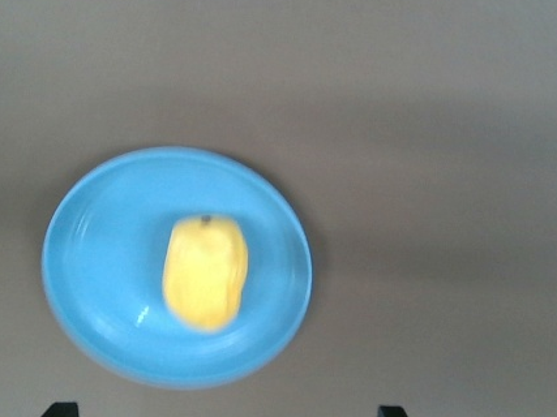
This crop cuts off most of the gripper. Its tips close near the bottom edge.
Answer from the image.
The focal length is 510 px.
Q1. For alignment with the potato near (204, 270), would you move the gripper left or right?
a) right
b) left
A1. b) left

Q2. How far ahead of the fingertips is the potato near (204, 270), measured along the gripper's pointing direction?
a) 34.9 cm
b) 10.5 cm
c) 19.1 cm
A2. c) 19.1 cm

